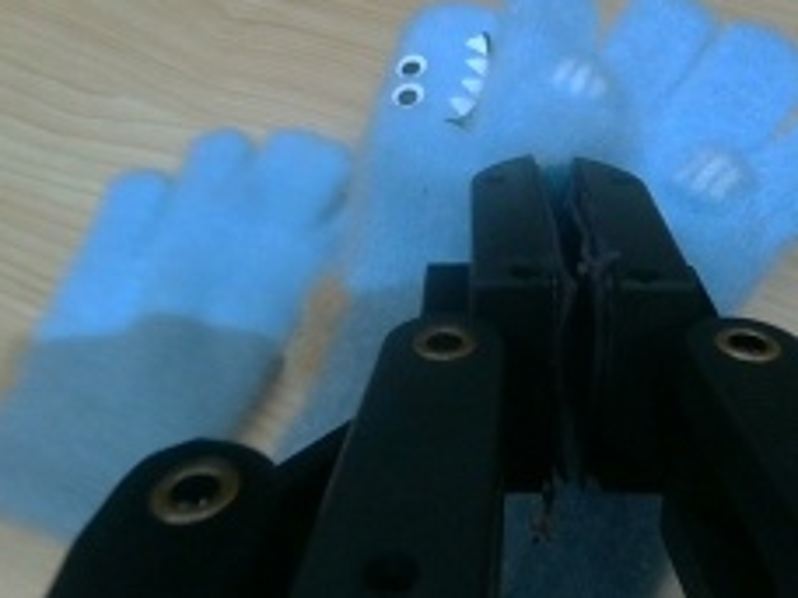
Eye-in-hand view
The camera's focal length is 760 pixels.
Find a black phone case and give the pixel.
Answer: Not visible
